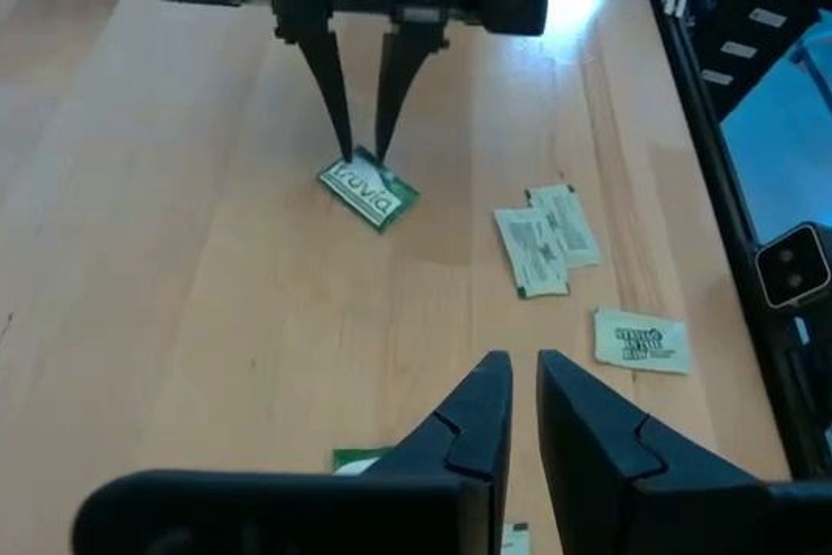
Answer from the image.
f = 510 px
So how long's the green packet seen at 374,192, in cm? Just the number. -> 5.1
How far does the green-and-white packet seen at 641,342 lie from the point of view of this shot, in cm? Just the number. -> 29.6
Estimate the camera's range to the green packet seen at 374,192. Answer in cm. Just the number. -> 29.9
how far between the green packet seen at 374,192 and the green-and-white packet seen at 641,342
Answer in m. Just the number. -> 0.180
